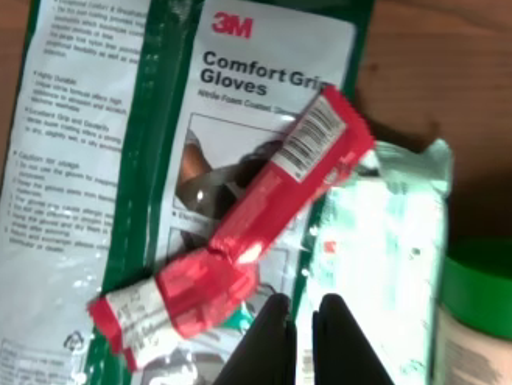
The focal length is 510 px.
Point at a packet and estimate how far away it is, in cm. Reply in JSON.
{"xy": [383, 218], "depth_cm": 21.1}
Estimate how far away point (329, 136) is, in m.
0.195
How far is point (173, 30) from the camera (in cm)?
19.7
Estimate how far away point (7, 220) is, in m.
0.208
